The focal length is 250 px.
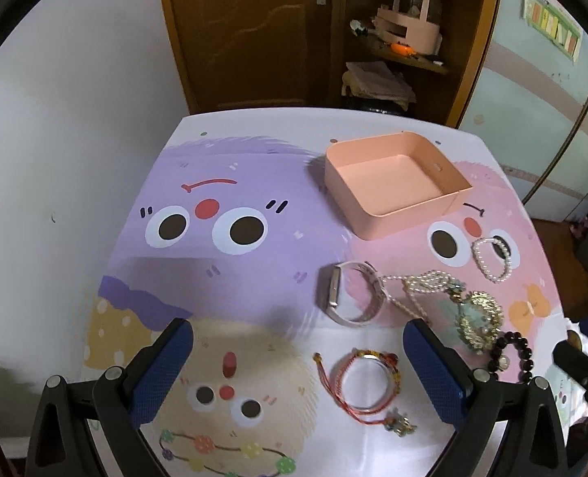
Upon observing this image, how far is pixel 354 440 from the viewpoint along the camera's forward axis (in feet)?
0.537

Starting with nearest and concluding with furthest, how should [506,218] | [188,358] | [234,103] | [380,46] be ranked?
[188,358], [506,218], [380,46], [234,103]

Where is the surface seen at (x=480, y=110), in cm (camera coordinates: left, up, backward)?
(-69.4, 49.1, -65.7)

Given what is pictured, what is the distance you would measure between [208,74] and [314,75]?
0.612 m

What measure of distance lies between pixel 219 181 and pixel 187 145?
13.0 centimetres

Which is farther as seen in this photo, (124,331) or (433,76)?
(433,76)

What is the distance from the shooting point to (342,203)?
293 mm

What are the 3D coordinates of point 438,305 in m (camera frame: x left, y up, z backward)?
(-0.157, -0.071, -0.233)

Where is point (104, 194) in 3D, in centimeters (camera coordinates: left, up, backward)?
(70.0, 17.3, -72.7)

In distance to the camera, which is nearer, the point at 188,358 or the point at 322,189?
the point at 188,358

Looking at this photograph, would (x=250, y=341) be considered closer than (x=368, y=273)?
Yes

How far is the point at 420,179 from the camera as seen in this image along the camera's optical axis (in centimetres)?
33.8

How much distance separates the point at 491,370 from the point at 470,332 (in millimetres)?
54

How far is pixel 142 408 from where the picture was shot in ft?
0.188

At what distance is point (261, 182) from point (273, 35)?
118.8cm

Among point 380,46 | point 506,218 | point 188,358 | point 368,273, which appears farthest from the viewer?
point 380,46

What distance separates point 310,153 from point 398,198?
0.147m

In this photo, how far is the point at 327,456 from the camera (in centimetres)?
15.6

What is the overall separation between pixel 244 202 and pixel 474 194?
0.357m

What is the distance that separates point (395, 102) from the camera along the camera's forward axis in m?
0.953

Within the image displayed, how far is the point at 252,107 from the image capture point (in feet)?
4.546

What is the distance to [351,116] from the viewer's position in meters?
0.431

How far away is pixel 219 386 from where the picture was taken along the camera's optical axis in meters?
0.194
